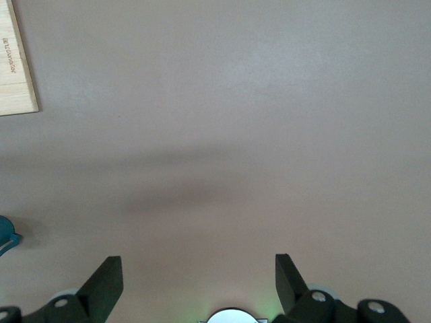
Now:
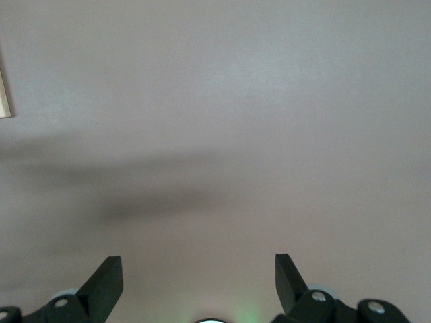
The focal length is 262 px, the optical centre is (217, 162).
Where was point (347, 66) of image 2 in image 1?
[371, 53]
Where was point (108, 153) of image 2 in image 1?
[131, 145]
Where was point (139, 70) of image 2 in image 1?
[161, 63]
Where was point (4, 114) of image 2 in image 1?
[32, 109]
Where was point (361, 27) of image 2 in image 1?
[388, 12]
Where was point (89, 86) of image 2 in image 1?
[112, 79]
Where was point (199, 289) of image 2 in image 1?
[219, 278]
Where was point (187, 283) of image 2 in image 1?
[208, 272]
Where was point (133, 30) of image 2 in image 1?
[154, 23]
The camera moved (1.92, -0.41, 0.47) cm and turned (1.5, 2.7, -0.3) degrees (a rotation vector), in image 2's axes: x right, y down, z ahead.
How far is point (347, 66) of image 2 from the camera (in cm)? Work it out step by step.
Same point in image 1: (371, 53)
Lens distortion: small
Corrected for the turn = (371, 53) rotated by (-1.5, -2.7, 0.3) degrees = (354, 64)
Disparity in x = 354 − 347 = 7 px, too small to triangulate
Depth ≈ 54.6 cm
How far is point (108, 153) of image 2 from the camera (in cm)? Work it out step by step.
Same point in image 1: (131, 145)
Lens distortion: small
Corrected for the turn = (131, 145) rotated by (-1.5, -2.7, 0.3) degrees = (117, 151)
Disparity in x = 117 − 108 = 9 px, too small to triangulate
Depth ≈ 59.2 cm
